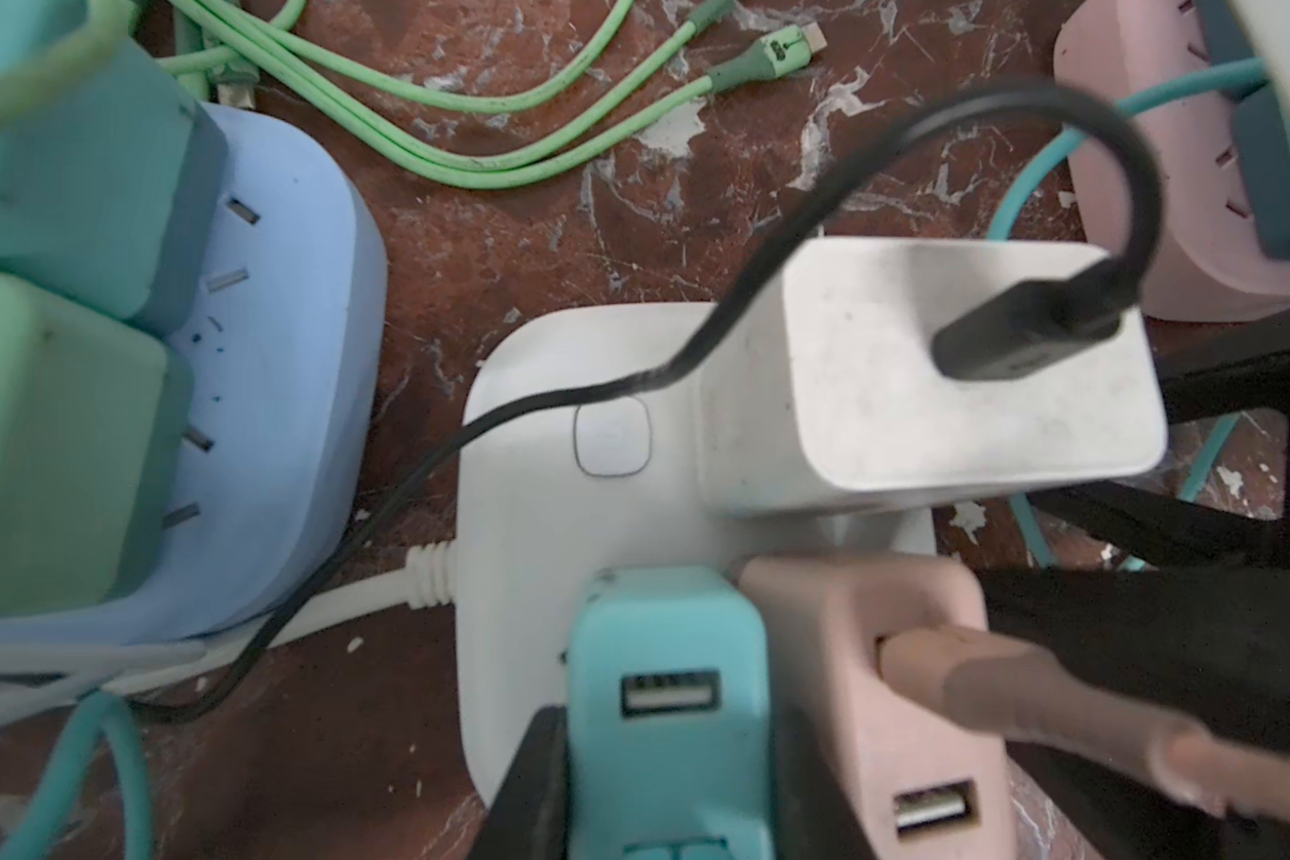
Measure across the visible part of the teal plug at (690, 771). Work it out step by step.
Physical span ≈ 2.4 cm
Edges: (569, 773), (772, 770)
Span in pixels = √((772 - 569)² + (773 - 770)²) = 203 px
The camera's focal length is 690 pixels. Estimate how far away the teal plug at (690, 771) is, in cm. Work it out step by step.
Depth = focal length · physical span / span in pixels = 690 · 2.4 / 203 = 8.2 cm
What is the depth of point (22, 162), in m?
0.090
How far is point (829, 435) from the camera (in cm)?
8.5
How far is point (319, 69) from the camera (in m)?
0.174
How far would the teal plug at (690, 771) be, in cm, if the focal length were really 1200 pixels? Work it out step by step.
Depth = focal length · physical span / span in pixels = 1200 · 2.4 / 203 = 14.2 cm
